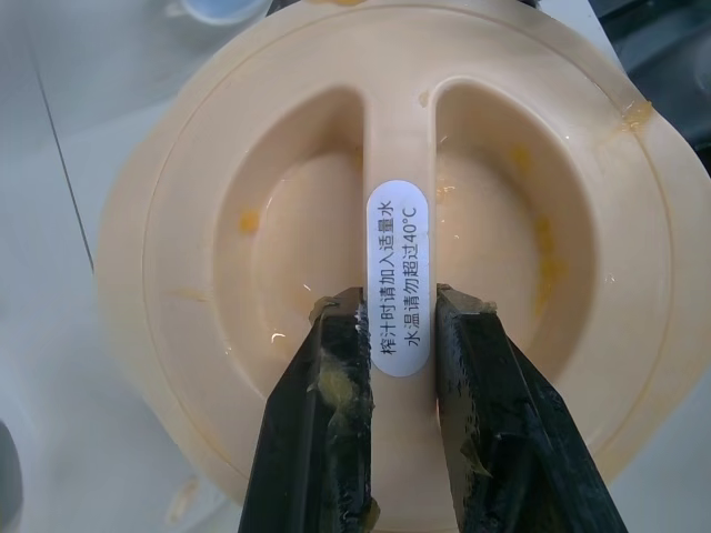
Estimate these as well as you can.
[INFO] the lid at pixel x=221, y=233 depth from viewpoint: 11.2 cm
[INFO] direct distance the surface at x=346, y=252–the lid at pixel x=221, y=233: 3.2 cm
[INFO] camera-to-surface at x=369, y=58 distance: 11.3 cm
[INFO] the surface at x=400, y=89 → the surface at x=237, y=490 length: 10.6 cm
